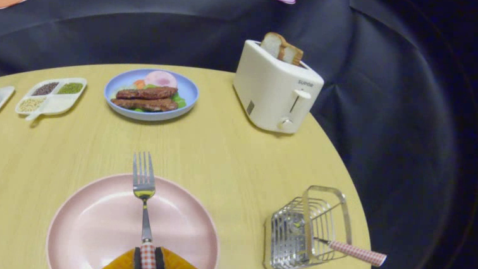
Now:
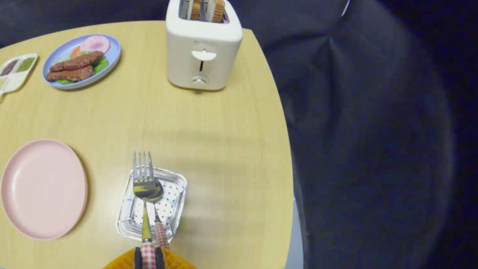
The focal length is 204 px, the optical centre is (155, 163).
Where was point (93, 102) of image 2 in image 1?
[181, 138]
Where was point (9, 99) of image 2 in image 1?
[49, 123]
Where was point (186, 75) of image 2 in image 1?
[276, 115]
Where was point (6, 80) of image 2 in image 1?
[44, 101]
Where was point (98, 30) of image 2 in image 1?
[154, 67]
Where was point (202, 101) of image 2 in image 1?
[284, 145]
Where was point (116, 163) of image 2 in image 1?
[234, 206]
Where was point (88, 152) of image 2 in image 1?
[195, 194]
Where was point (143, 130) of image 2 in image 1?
[249, 169]
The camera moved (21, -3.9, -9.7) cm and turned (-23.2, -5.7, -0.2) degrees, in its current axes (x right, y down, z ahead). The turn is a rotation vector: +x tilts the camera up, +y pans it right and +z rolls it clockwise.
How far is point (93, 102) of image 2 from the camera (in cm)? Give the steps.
In image 1: (181, 138)
Lens distortion: too large to triangulate
Depth by eye ~ 39.9 cm
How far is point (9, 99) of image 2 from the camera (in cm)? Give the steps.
In image 1: (49, 123)
Lens distortion: too large to triangulate
Depth by eye ~ 41.6 cm
